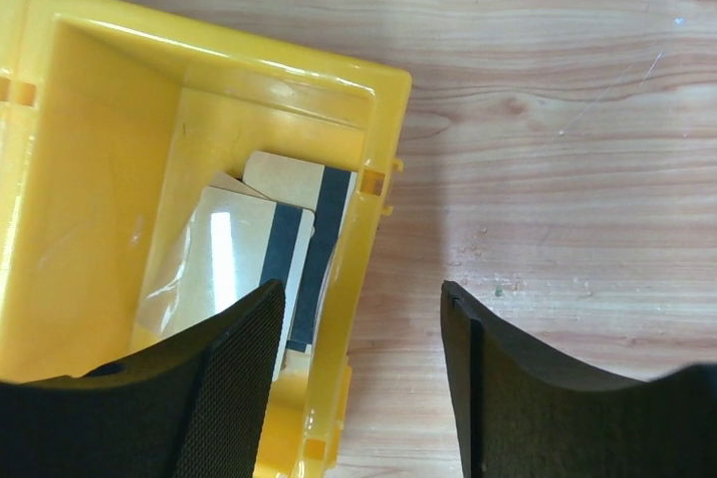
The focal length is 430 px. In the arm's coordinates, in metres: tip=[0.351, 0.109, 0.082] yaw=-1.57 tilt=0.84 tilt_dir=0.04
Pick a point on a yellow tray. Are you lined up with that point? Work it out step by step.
Yellow tray: pixel (140, 95)
Where the gripper would land if lowered vertically: (362, 291)
Gap right in the image ≈ -0.093 m
Gap up in the image ≈ 0.075 m
Image right, in the arm's axes = (cos(yaw), sin(yaw)) = (cos(-1.57), sin(-1.57)) = (0.001, -1.000)
Image up, in the arm's axes = (-sin(yaw), cos(yaw)) = (1.000, 0.001)
Move = gap right · image right + gap up · image up = -0.093 · (0.001, -1.000) + 0.075 · (1.000, 0.001) = (0.075, 0.093) m
Goal = tip + move = (0.351, 0.109) + (0.075, 0.093) = (0.426, 0.202) m
Length of the move = √(0.075² + 0.093²) = 0.119 m
Lined up (within 0.02 m)? 0.119 ≥ 0.02, so no
